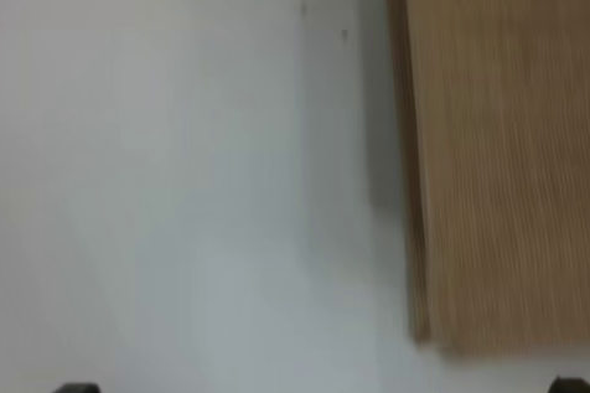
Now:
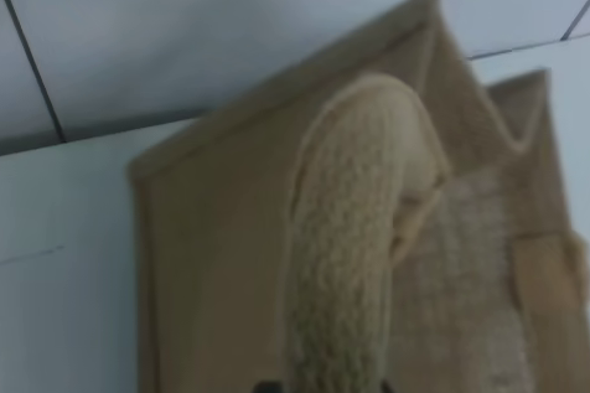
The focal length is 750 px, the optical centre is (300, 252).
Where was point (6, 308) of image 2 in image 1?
out of view
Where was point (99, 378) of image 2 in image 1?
out of view
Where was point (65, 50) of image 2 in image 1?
out of view
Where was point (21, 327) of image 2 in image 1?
out of view
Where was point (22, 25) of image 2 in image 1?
out of view
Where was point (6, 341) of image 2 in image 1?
out of view
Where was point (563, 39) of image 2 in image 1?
out of view
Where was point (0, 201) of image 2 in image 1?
out of view
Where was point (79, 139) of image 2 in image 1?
out of view
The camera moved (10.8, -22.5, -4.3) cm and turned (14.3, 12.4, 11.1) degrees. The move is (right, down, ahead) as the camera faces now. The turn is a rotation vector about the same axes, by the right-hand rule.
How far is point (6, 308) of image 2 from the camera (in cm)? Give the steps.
In image 1: out of view, so can't triangulate
Estimated depth ≈ 48.7 cm
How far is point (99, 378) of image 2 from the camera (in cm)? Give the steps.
In image 1: out of view, so can't triangulate
Estimated depth ≈ 48.4 cm
